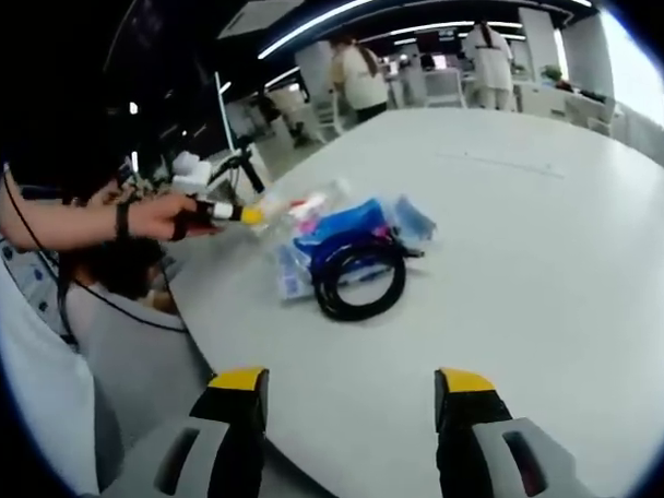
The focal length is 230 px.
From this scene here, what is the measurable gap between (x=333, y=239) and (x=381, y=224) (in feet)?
0.213

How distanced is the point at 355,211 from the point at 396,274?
139 millimetres

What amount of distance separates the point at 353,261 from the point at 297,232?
0.364ft

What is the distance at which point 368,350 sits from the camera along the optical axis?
203 millimetres

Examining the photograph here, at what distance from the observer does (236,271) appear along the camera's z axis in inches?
15.34

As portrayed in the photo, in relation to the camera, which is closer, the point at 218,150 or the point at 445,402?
the point at 445,402

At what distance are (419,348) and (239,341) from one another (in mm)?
219

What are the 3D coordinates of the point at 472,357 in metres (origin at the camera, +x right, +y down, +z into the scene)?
(0.120, 0.093, 0.156)

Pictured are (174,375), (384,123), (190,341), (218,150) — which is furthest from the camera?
(384,123)

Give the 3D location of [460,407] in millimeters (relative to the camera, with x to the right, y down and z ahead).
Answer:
(47, 58, 60)

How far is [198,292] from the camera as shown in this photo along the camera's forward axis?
39.4cm

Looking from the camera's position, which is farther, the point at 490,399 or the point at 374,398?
the point at 374,398

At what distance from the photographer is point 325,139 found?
225.1cm

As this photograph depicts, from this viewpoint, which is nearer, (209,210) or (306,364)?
(306,364)

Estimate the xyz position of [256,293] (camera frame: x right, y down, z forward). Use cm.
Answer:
(-11.3, 6.4, 32.5)

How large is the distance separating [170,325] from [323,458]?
1.107ft

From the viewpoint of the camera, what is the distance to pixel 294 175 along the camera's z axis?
0.653 meters

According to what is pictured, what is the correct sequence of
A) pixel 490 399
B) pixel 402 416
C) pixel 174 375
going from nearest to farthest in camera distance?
1. pixel 490 399
2. pixel 402 416
3. pixel 174 375

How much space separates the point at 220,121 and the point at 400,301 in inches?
23.34

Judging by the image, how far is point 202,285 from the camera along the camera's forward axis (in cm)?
40.6

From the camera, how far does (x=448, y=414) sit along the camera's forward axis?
0.202 ft

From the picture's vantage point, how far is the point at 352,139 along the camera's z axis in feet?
2.464

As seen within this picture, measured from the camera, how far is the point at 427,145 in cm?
50.8
